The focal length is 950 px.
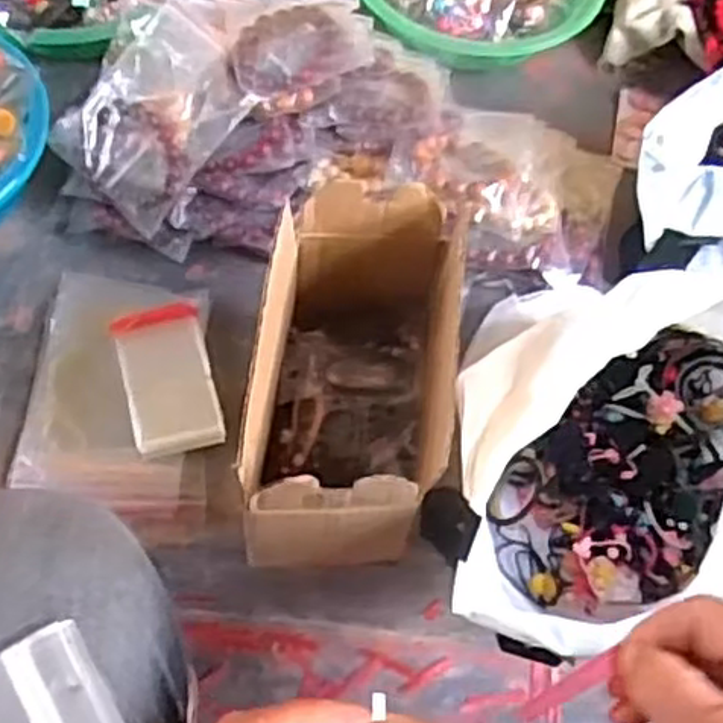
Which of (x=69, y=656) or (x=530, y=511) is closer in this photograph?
(x=69, y=656)

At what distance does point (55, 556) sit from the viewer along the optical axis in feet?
1.30

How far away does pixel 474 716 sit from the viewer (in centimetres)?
81.8

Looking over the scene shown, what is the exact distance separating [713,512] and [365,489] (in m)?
0.29

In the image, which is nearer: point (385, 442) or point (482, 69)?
point (385, 442)

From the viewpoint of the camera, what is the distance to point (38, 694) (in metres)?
0.36

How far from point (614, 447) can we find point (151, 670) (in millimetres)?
400

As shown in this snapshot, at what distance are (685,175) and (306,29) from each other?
0.32 metres

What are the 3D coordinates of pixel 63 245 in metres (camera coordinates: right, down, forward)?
(-0.250, -0.097, 0.794)

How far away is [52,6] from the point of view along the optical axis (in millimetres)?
810

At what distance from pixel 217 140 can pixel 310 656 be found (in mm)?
435

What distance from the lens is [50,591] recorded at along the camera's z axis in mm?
387

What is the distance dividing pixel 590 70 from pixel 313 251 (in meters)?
0.42

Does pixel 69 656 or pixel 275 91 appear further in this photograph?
pixel 275 91

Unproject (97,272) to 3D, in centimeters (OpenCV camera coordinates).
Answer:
(-21.4, -7.2, 77.1)

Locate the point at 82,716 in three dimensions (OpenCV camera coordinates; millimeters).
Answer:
(-105, 134, 358)

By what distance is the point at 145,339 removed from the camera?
2.407 ft

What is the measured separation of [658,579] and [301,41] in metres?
0.48

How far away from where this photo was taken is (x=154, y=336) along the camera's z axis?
0.73m

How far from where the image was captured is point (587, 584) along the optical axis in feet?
2.17

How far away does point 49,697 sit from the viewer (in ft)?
1.18

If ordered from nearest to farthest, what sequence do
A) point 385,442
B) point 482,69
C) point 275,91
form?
point 385,442 → point 275,91 → point 482,69

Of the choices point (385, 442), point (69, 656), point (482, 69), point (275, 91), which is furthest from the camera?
point (482, 69)
